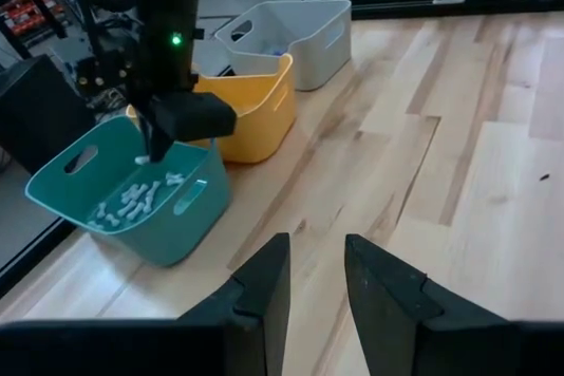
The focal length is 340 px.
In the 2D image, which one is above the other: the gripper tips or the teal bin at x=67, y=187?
the teal bin at x=67, y=187
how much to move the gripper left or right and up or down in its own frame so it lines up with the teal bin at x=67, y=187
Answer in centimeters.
left 27.2 / down 8.0
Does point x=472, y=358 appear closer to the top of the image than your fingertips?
no
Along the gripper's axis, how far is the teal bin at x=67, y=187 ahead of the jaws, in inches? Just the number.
11.1
